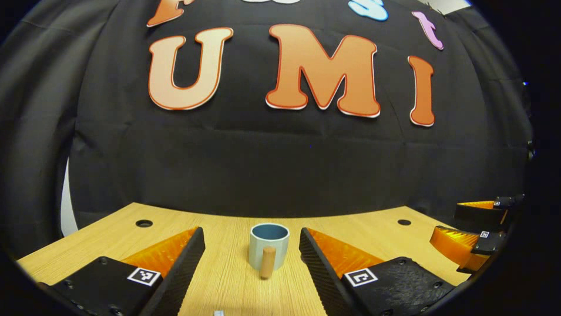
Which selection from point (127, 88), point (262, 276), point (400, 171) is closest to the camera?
point (262, 276)

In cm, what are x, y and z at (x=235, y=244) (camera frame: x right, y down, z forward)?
(-10.3, 25.0, 41.9)

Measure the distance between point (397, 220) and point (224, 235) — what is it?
591 millimetres

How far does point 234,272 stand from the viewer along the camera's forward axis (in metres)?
0.31

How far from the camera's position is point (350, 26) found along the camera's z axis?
19.56 inches

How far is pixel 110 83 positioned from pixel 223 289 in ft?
2.53

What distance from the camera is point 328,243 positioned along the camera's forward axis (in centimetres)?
12.1

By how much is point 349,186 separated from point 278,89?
429 millimetres

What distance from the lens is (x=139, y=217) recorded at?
0.44 metres

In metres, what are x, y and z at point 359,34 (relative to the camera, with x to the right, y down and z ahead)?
(0.320, -0.498, 0.504)

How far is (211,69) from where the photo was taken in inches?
19.14

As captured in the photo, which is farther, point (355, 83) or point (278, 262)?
point (355, 83)

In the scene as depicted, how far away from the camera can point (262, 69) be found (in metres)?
0.50

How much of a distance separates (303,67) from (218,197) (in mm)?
534

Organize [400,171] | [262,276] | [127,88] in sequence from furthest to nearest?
[400,171] > [127,88] > [262,276]

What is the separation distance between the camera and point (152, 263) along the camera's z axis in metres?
0.07

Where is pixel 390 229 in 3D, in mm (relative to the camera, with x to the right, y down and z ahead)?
(370, 263, 499)

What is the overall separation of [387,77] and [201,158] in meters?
0.70

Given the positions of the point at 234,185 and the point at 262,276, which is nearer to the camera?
the point at 262,276

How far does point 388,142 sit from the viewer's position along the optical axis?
1.911 feet

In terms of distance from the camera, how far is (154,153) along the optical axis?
513 mm

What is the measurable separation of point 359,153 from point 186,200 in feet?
2.00

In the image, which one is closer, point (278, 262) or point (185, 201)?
point (278, 262)
